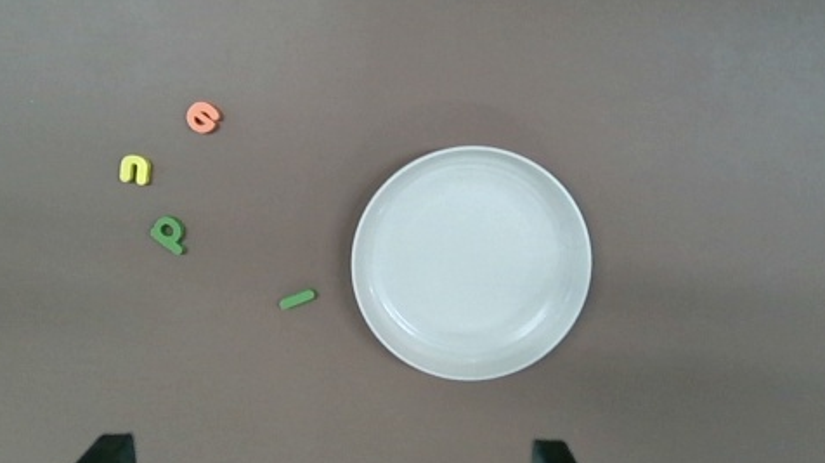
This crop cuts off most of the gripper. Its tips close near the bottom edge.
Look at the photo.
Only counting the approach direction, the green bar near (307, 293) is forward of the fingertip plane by 416 mm.
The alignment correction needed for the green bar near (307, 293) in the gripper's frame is 51 mm to the left and 62 mm down.
